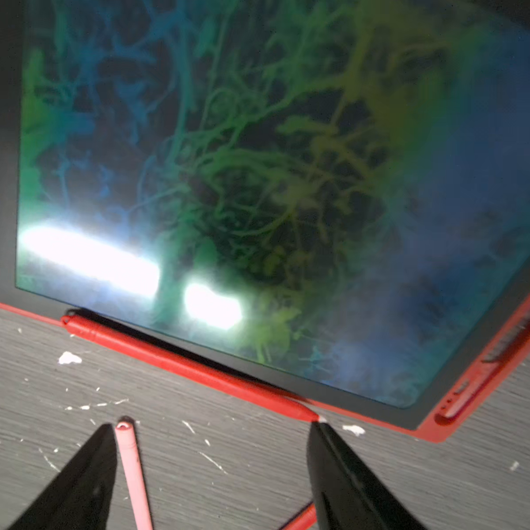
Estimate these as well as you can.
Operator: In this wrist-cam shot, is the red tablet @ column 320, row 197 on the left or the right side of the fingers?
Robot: Right
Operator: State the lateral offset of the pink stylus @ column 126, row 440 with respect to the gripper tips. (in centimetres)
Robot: 5.0 centimetres left
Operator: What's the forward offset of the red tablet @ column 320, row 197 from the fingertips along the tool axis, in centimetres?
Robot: 3.2 centimetres
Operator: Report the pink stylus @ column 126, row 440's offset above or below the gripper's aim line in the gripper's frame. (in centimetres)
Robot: 5.1 centimetres down
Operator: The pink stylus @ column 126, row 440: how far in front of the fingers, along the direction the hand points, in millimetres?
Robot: 34 millimetres
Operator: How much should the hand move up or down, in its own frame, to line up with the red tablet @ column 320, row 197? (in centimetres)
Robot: 6.3 centimetres up
